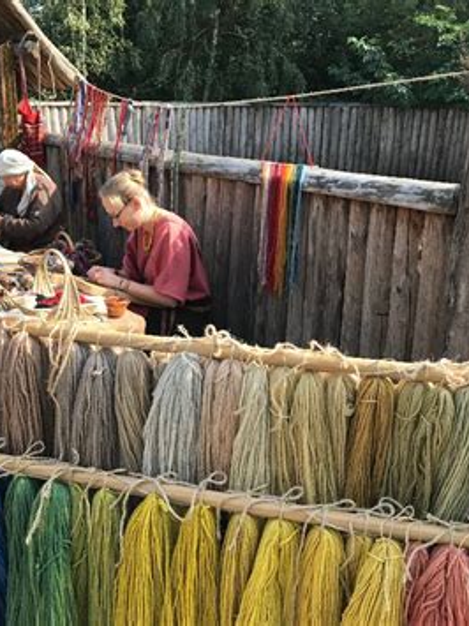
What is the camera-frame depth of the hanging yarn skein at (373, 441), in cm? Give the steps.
Opposite edges: (379, 377), (357, 505)
True size across the view ≈ 32.0 cm
Size in pixels = √((379 - 357)² + (505 - 377)²) = 130 px
Focal length ≈ 740 px
Depth = focal length × true size / size in pixels = 740 × 32.0 / 130 = 182.2 cm
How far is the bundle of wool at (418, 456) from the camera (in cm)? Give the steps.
Opposite edges: (435, 384), (413, 512)
True size across the view ≈ 31.3 cm
Size in pixels = √((435 - 413)² + (512 - 384)²) = 130 px
Depth = focal length × true size / size in pixels = 740 × 31.3 / 130 = 178.2 cm
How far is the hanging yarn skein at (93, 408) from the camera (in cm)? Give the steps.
Opposite edges: (95, 347), (95, 468)
True size across the view ≈ 33.1 cm
Size in pixels = 468 - 347 = 121 px
Depth = focal length × true size / size in pixels = 740 × 33.1 / 121 = 202.4 cm
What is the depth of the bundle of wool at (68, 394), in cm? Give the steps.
Opposite edges: (75, 342), (58, 459)
True size across the view ≈ 32.6 cm
Size in pixels = √((75 - 58)² + (459 - 342)²) = 118 px
Depth = focal length × true size / size in pixels = 740 × 32.6 / 118 = 204.4 cm
